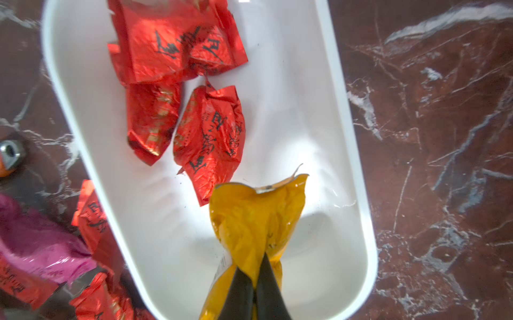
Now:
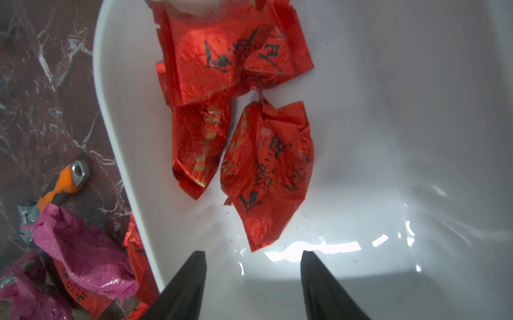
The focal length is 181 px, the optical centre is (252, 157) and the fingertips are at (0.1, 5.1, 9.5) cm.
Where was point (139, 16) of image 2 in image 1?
[88, 2]
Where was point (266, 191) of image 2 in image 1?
[210, 155]
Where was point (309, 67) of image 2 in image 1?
[245, 61]
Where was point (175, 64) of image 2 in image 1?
[128, 47]
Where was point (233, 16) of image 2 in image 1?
[180, 13]
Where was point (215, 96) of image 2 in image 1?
[166, 77]
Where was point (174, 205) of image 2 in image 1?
[129, 174]
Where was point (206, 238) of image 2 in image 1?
[161, 204]
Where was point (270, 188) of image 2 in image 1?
[213, 153]
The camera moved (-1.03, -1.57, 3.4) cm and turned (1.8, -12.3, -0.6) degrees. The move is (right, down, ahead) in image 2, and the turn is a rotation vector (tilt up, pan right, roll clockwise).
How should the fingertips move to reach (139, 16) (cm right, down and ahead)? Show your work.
In image 1: (88, 2)
Lens distortion: small, but non-square pixels can throw off triangulation
Estimated depth ≈ 9.8 cm
Right of the camera ≈ -6.1 cm
Down from the camera ≈ -7.2 cm
Offset = (right, down, depth) - fingertips = (-6.1, -7.2, 9.8) - (0.1, 5.1, 9.5) = (-6.2, -12.3, 0.3) cm
Between the fingers? no
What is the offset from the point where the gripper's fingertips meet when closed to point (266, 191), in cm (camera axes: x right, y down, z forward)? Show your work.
In image 1: (210, 155)
Lens distortion: small, but non-square pixels can throw off triangulation
Estimated depth ≈ 10.6 cm
Right of the camera ≈ 0.9 cm
Down from the camera ≈ 1.8 cm
Offset = (right, down, depth) - fingertips = (0.9, 1.8, 10.6) - (0.1, 5.1, 9.5) = (0.8, -3.3, 1.1) cm
Between the fingers? no
